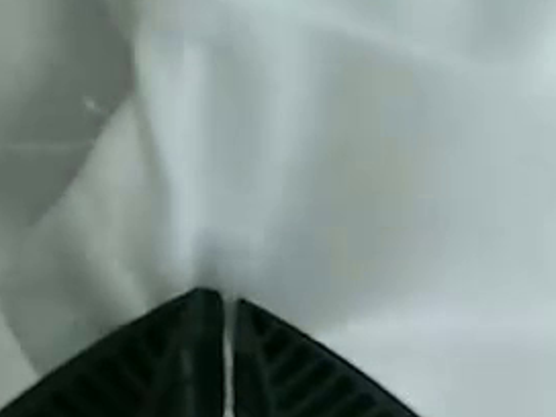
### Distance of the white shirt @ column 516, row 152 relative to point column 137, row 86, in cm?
5 cm

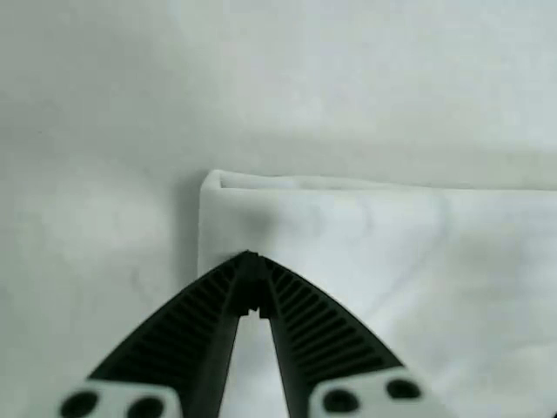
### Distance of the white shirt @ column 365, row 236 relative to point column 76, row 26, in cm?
12 cm

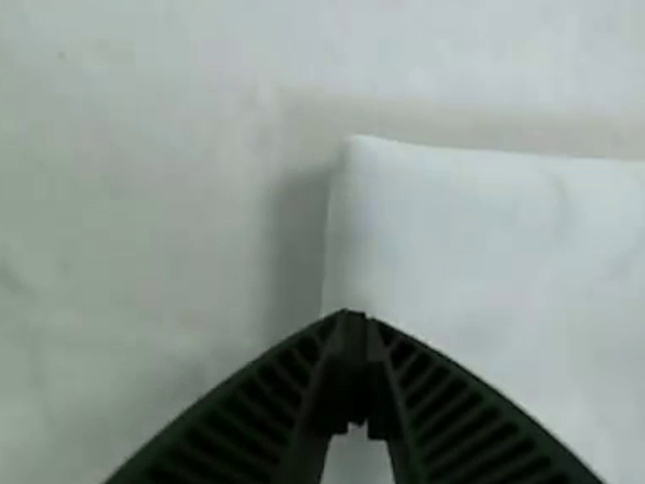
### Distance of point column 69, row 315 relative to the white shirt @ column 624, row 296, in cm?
10 cm

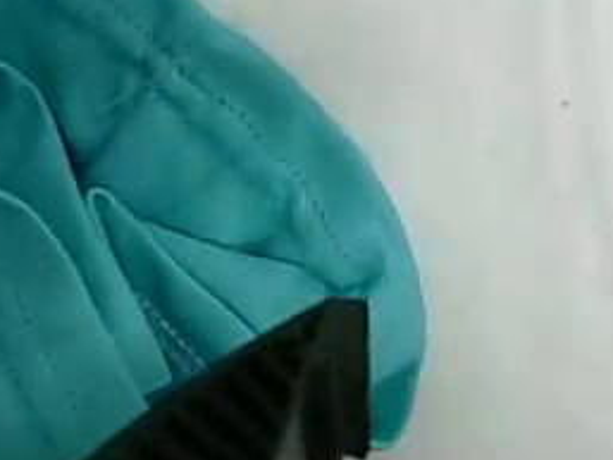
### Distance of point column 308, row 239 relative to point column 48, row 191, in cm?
5 cm

